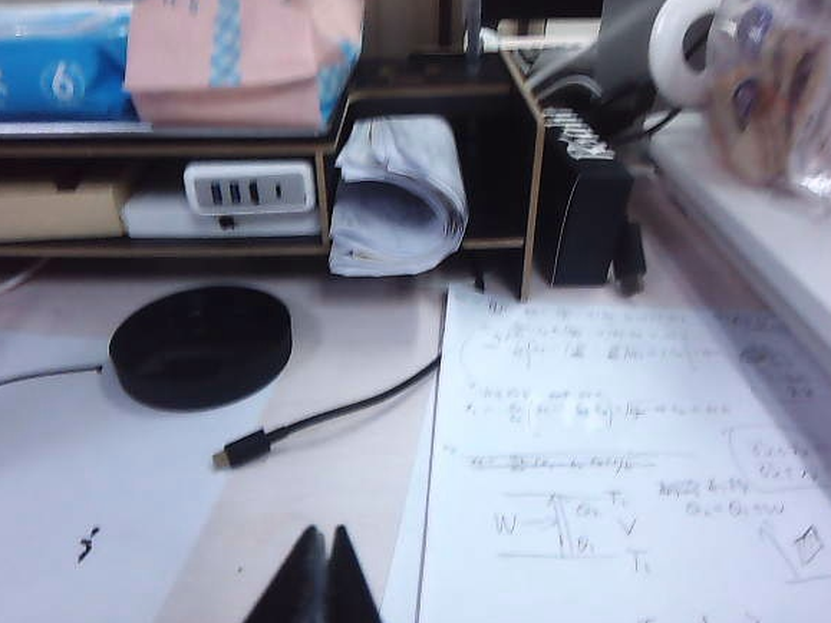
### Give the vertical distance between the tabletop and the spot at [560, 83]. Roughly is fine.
about 73 mm

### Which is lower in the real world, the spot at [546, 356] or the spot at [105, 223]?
the spot at [546, 356]

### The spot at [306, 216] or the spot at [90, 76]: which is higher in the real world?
the spot at [90, 76]

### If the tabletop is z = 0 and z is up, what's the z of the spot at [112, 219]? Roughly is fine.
about 55 mm

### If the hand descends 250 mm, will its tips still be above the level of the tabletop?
nope

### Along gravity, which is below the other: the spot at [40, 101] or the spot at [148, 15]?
the spot at [40, 101]

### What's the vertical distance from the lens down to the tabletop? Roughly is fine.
about 231 mm

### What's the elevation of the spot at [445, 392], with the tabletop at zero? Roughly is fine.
about 0 mm

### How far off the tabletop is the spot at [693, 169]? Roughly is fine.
about 56 mm

